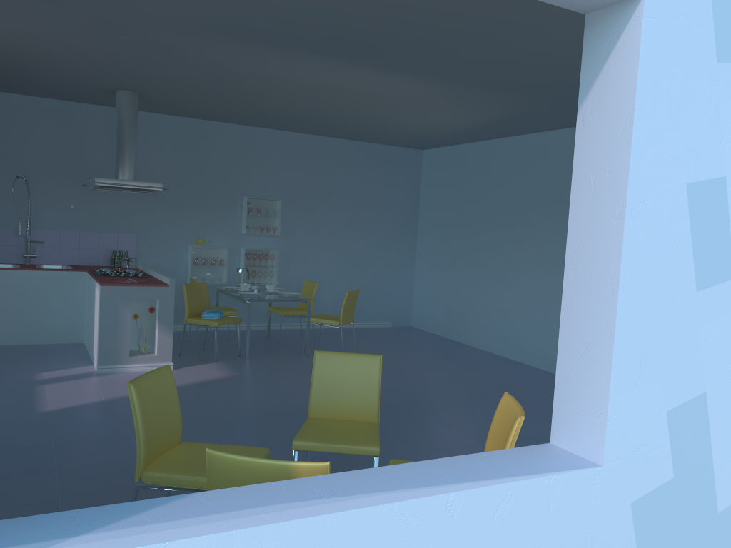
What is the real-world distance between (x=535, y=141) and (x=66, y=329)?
17.4 ft

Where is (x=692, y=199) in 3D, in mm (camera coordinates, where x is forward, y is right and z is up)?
(1816, 939, 214)

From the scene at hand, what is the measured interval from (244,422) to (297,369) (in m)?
1.69

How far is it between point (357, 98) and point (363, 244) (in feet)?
10.2

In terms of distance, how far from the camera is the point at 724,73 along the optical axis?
183 centimetres

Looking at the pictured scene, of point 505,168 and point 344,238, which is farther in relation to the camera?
point 344,238

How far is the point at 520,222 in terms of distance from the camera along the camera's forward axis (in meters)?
6.92

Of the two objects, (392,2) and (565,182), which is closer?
(392,2)

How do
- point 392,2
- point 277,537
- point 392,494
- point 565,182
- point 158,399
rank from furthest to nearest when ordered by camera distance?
point 565,182 → point 392,2 → point 158,399 → point 392,494 → point 277,537

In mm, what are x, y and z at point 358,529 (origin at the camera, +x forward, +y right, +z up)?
(1381, -15, -557)

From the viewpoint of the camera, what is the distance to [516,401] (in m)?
2.45

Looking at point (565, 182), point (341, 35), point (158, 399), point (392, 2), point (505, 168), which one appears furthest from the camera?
point (505, 168)

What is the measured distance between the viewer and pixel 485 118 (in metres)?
6.25

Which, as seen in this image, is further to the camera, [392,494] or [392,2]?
[392,2]

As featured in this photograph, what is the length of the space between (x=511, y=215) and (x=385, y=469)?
5.80 meters

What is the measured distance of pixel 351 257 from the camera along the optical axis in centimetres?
850

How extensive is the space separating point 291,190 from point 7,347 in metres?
3.62

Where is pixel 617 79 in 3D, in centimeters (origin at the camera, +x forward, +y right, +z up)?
(172, 69, 53)

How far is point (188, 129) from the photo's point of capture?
24.1ft

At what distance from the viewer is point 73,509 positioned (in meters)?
2.82

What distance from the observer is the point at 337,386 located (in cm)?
316

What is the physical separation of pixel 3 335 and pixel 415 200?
5298mm

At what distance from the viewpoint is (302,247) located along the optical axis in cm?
816
